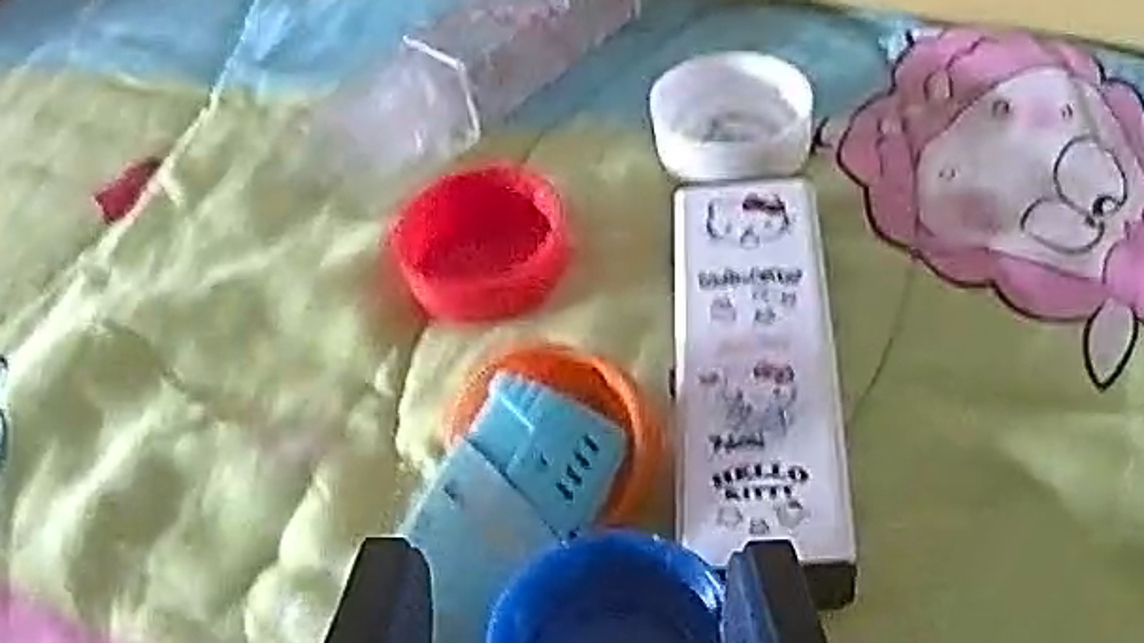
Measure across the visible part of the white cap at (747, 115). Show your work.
True size ≈ 3.1 cm
Opposite edges: (651, 122), (813, 111)
Size in pixels = √((813 − 651)² + (122 − 111)²) = 162 px
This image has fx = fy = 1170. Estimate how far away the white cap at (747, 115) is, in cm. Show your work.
Depth = focal length × true size ÷ size in pixels = 1170 × 3.1 ÷ 162 = 22.4 cm
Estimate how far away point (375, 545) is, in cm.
11.5
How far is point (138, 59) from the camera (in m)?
0.278
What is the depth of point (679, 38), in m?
0.254
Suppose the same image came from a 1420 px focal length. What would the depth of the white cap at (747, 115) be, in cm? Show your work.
Depth = focal length × true size ÷ size in pixels = 1420 × 3.1 ÷ 162 = 27.2 cm
